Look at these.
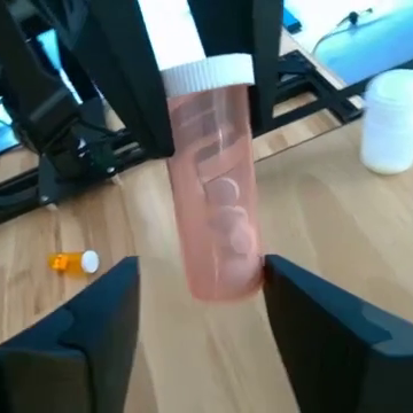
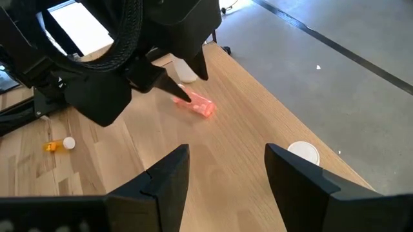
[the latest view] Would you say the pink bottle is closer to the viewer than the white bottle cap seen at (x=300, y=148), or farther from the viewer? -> Farther.
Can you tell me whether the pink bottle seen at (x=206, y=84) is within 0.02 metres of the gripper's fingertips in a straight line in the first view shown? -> No.
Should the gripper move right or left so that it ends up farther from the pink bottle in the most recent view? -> Right.
